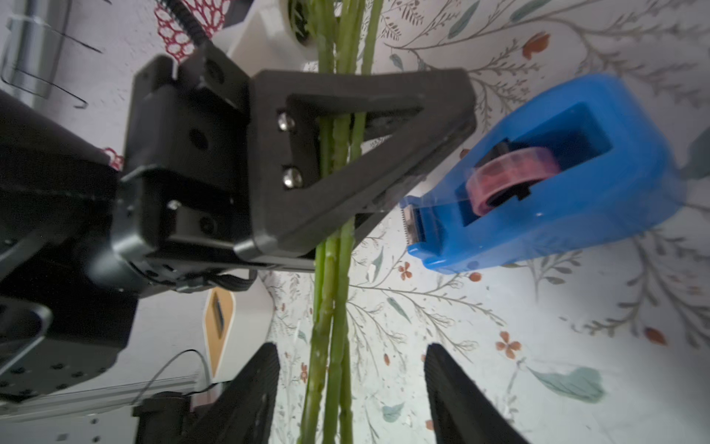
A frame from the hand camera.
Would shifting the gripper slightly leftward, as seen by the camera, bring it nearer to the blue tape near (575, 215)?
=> no
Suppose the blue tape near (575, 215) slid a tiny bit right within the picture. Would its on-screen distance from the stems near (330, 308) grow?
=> yes
